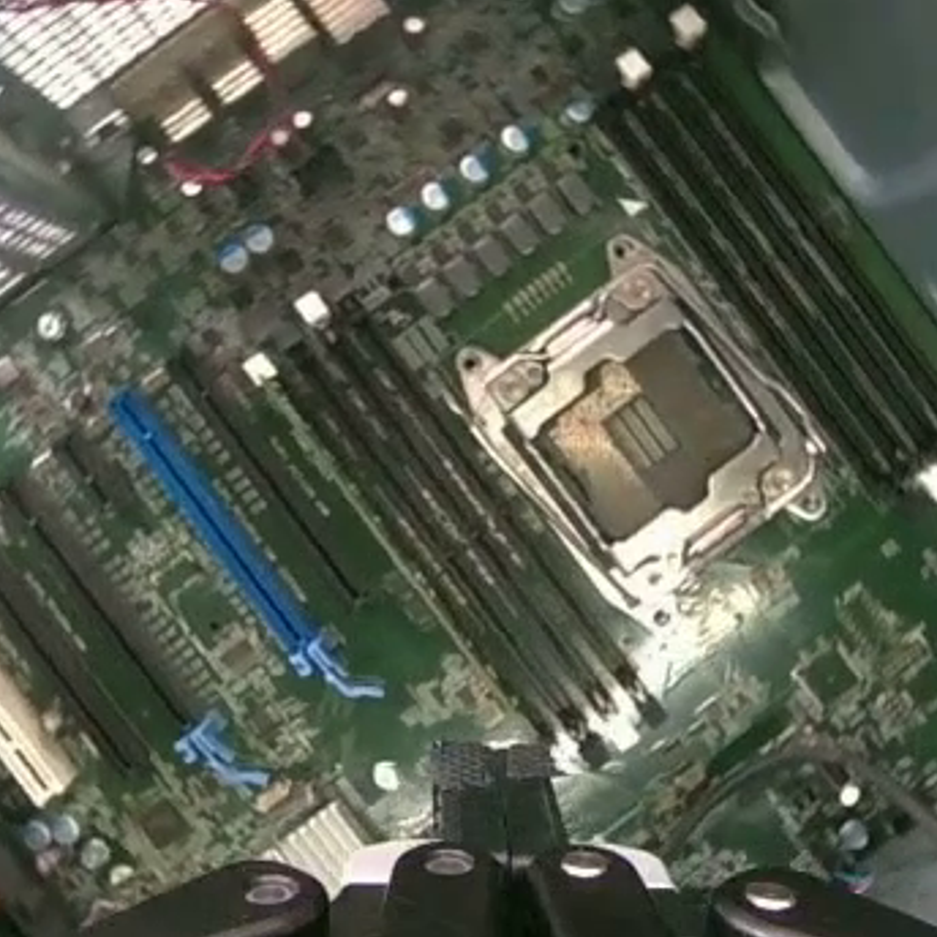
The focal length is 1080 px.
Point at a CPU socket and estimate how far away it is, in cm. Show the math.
Location: (633, 418)
Opposite edges: (559, 323), (736, 541)
Size in the image = sqrt((736 - 559)**2 + (541 - 323)**2) = 281 px
True size ~ 8.3 cm
Depth = focal length * true size / size in the image = 1080 * 8.3 / 281 = 31.9 cm
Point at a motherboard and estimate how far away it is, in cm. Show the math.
Location: (505, 409)
Opposite edges: (12, 846), (844, 199)
Size in the image = sqrt((844 - 12)**2 + (846 - 199)**2) = 1054 px
True size ~ 31.1 cm
Depth = focal length * true size / size in the image = 1080 * 31.1 / 1054 = 31.9 cm
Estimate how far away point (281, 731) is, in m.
0.32
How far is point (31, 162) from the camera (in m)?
0.26
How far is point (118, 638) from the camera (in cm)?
30.7
